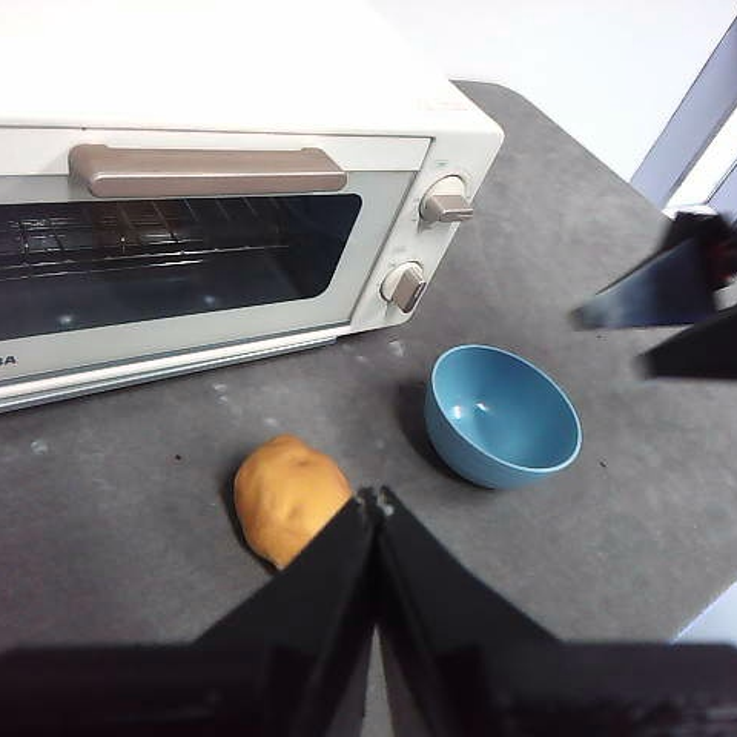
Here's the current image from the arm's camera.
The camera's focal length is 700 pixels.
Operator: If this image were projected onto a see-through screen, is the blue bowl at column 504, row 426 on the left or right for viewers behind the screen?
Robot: left
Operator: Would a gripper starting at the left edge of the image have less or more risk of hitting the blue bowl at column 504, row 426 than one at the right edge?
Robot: less
